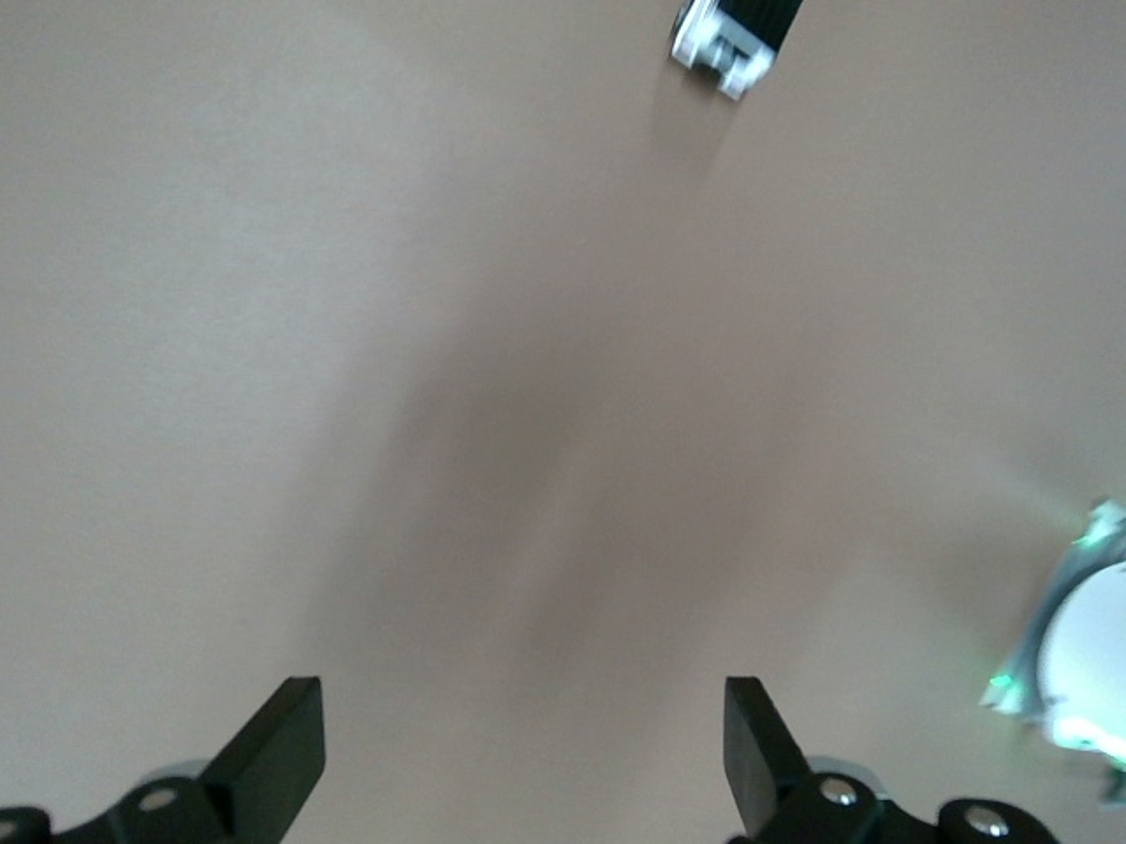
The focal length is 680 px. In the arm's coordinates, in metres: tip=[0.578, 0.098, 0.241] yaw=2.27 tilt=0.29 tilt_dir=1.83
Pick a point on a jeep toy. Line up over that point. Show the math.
Jeep toy: at (738, 36)
Going straight down, the gripper lands at: (440, 454)
Offset right in the image ≈ 0.172 m
Offset up in the image ≈ 0.229 m
Image right, in the arm's axes = (cos(yaw), sin(yaw)) = (cos(2.27), sin(2.27)) = (-0.644, 0.765)
Image up, in the arm's axes = (-sin(yaw), cos(yaw)) = (-0.765, -0.644)
Move = offset right × image right + offset up × image up = 0.172 × (-0.644, 0.765) + 0.229 × (-0.765, -0.644) = (-0.286, -0.016) m
Goal = tip + move = (0.578, 0.098) + (-0.286, -0.016) = (0.292, 0.082) m
Distance to move = √((-0.286)² + (-0.016)²) = 0.286 m
Lined up to begin with (within 0.02 m)? 0.286 ≥ 0.02, so no
